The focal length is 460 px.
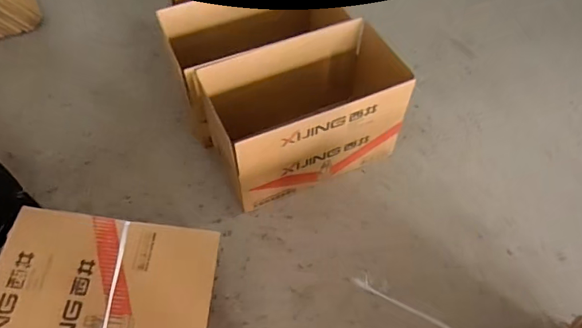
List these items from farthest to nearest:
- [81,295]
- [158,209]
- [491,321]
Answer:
[158,209] > [491,321] > [81,295]

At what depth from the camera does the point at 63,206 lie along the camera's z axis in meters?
0.891

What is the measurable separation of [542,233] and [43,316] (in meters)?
0.810

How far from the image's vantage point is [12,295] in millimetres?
632

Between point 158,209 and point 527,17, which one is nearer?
point 158,209

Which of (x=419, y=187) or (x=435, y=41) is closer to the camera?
(x=419, y=187)

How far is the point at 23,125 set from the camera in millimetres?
974

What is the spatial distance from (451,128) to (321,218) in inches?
13.71

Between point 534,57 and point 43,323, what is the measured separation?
112.7 centimetres

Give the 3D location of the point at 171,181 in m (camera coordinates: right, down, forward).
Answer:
(-0.239, 0.035, 0.914)

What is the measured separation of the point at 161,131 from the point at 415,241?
56.0cm

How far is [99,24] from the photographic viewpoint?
120.8 cm

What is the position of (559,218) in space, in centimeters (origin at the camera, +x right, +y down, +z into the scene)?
(47.4, 9.6, 81.5)

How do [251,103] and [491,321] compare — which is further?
[251,103]

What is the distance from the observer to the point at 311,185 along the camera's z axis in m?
0.875

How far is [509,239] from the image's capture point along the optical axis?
32.66 inches

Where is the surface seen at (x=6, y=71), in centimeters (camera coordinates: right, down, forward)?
(-66.8, -21.6, 107.2)

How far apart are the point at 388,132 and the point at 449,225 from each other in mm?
212

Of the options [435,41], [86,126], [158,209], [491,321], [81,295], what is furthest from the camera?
[435,41]

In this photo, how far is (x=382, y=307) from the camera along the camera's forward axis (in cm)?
78.2

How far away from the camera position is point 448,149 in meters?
0.931

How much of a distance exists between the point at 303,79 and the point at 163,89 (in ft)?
1.060

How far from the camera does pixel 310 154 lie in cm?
80.5
